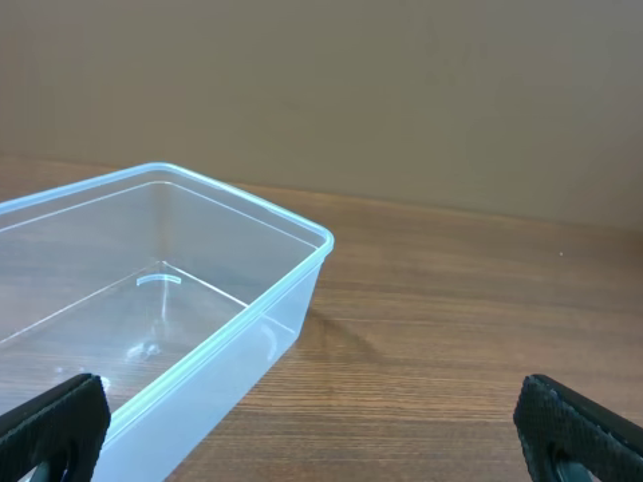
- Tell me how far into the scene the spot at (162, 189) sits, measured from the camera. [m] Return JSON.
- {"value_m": 0.37}
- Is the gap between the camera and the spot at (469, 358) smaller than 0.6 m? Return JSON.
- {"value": true}
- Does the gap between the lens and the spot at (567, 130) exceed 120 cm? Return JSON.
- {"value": false}
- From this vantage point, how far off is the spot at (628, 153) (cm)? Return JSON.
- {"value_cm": 65}
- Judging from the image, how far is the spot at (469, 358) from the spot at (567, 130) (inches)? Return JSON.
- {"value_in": 17}
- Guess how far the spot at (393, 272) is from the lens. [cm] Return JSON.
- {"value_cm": 47}
